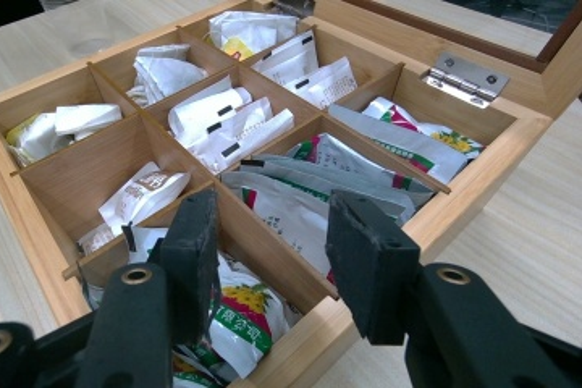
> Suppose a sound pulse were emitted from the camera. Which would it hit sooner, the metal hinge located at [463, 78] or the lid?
the metal hinge
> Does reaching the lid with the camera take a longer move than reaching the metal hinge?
yes
